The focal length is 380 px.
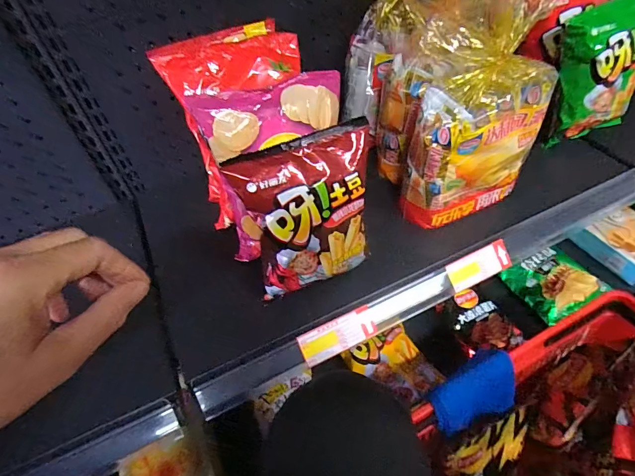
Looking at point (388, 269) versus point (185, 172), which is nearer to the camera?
point (185, 172)

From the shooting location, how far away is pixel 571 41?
1.681ft

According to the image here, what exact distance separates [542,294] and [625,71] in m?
0.411

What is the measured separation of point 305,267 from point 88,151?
35.4 centimetres

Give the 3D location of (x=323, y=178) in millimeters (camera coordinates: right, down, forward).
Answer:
(6, -58, 376)

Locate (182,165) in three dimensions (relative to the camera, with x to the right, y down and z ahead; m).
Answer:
(-0.211, -0.113, 0.603)

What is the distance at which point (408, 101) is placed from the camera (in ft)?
1.602

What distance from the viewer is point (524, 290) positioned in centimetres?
77.2

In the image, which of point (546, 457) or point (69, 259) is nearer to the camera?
point (69, 259)

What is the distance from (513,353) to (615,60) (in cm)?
42.9

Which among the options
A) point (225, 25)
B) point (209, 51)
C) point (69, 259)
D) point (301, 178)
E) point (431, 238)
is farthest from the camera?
point (431, 238)

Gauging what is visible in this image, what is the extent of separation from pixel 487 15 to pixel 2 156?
58.8cm

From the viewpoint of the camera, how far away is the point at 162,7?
47.0cm

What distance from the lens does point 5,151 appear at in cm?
48.3

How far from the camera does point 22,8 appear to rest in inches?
16.09

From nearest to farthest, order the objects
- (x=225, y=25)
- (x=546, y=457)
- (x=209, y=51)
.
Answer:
(x=209, y=51) < (x=225, y=25) < (x=546, y=457)

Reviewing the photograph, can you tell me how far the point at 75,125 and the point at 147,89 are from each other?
0.104 m

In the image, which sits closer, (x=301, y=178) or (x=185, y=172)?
(x=301, y=178)

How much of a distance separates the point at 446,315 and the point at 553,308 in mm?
208

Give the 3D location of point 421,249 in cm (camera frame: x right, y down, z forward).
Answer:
(20.8, 2.3, 77.3)

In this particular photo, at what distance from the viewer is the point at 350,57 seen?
58.3 centimetres

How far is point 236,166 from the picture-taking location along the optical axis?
13.94 inches

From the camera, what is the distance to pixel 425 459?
608mm
